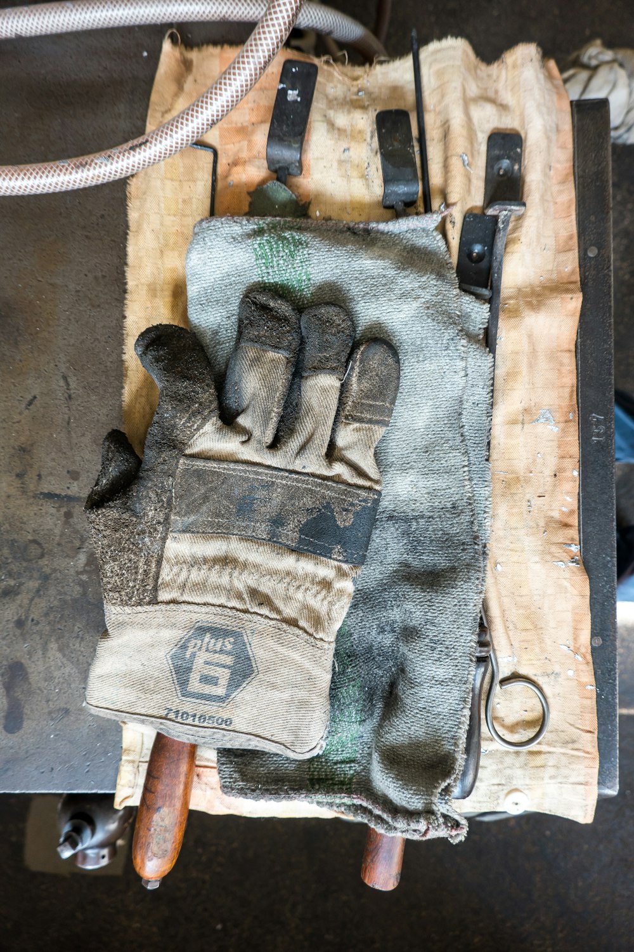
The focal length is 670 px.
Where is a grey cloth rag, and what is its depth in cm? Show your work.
Position in the image: (414, 510)
Edges: (357, 224), (414, 834)
Size in pixels = sqrt((414 - 357)^2 + (834 - 224)^2) = 613 px
Real size: about 37.6 cm
Depth = focal length * real size / size in pixels = 670 * 37.6 / 613 = 41.1 cm
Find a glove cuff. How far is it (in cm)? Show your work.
Position in the image: (214, 678)
Edges: (96, 655), (328, 700)
Size in pixels = sqrt((328 - 96)^2 + (700 - 655)^2) = 236 px
Real size: about 13.4 cm
Depth = focal length * real size / size in pixels = 670 * 13.4 / 236 = 38.0 cm
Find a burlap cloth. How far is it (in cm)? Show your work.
Position in the image: (522, 359)
Edges: (328, 62), (573, 816)
Size in pixels = sqrt((573 - 328)^2 + (816 - 62)^2) = 793 px
Real size: about 52.7 cm
Depth = focal length * real size / size in pixels = 670 * 52.7 / 793 = 44.5 cm
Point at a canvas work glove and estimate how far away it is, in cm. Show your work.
Position in the image: (241, 527)
Edges: (188, 740), (295, 310)
Size in pixels = sqrt((295 - 188)^2 + (740 - 310)^2) = 443 px
Real size: about 25.4 cm
Depth = focal length * real size / size in pixels = 670 * 25.4 / 443 = 38.4 cm
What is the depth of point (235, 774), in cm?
41.6
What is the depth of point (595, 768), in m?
0.441
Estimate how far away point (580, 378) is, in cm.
44.6
